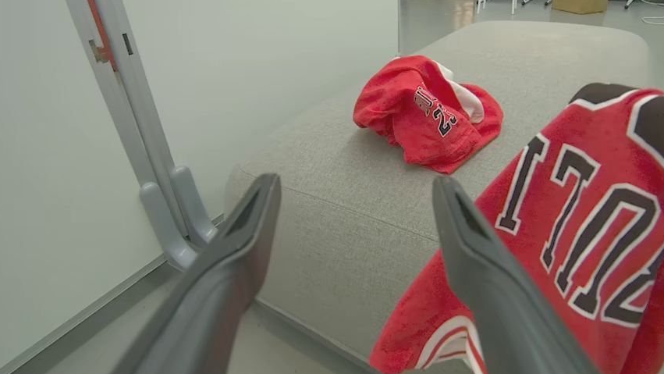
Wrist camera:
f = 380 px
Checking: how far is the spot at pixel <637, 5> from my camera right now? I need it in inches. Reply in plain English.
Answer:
In camera coordinates, the spot at pixel <637, 5> has a depth of 101.1 in.
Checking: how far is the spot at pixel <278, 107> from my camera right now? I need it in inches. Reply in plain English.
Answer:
In camera coordinates, the spot at pixel <278, 107> has a depth of 37.5 in.
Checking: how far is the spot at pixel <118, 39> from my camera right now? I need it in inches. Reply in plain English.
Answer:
In camera coordinates, the spot at pixel <118, 39> has a depth of 24.4 in.
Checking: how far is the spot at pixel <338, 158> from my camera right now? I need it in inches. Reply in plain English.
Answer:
In camera coordinates, the spot at pixel <338, 158> has a depth of 19.8 in.
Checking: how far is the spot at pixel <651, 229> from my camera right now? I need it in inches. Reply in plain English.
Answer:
In camera coordinates, the spot at pixel <651, 229> has a depth of 5.9 in.
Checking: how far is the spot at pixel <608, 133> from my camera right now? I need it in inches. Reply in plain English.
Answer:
In camera coordinates, the spot at pixel <608, 133> has a depth of 6.1 in.
